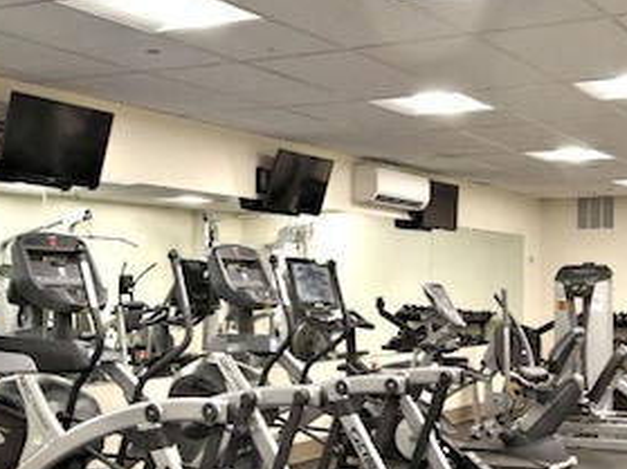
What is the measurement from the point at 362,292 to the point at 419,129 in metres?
2.47

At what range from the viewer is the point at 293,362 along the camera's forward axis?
6.07 meters

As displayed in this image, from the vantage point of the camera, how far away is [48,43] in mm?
4947

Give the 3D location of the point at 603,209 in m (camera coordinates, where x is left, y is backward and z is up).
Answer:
(-3.43, -11.88, 0.30)

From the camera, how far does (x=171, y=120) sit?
686cm

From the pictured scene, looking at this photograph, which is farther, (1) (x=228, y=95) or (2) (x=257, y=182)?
(2) (x=257, y=182)

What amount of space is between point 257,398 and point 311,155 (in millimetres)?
3845

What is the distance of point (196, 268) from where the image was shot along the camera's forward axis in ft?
22.8

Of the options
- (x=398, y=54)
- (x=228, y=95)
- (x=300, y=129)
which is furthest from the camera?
(x=300, y=129)

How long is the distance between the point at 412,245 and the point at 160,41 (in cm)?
538

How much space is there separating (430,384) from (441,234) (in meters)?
4.70

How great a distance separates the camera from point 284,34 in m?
4.70

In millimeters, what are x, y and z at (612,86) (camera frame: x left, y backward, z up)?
(-1661, -5628, 823)

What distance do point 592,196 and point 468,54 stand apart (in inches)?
286

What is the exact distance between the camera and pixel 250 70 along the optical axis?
5417 mm

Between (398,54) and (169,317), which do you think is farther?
(169,317)

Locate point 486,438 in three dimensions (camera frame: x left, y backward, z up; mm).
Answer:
(-1402, -8092, -1656)

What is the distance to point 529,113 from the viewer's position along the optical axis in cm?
645

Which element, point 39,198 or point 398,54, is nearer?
point 398,54

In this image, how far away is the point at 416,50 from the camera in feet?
16.1

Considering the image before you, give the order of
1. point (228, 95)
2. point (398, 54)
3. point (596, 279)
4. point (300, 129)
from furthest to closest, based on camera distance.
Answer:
point (596, 279) → point (300, 129) → point (228, 95) → point (398, 54)

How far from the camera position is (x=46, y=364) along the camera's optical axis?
13.2 ft

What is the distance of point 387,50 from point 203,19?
2.98ft
